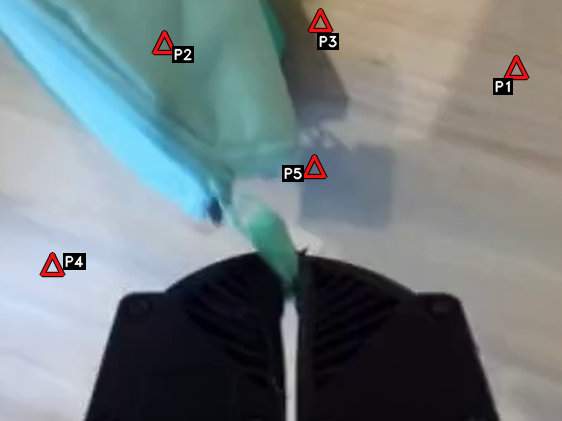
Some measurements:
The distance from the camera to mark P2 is 20.0 centimeters.
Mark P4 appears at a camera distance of 31.5 centimeters.
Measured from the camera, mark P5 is 24.6 centimeters away.
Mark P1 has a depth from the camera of 20.7 centimeters.
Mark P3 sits 21.9 centimeters from the camera.
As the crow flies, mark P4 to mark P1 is 23.9 centimeters.
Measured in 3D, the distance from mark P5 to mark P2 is 7.8 centimeters.
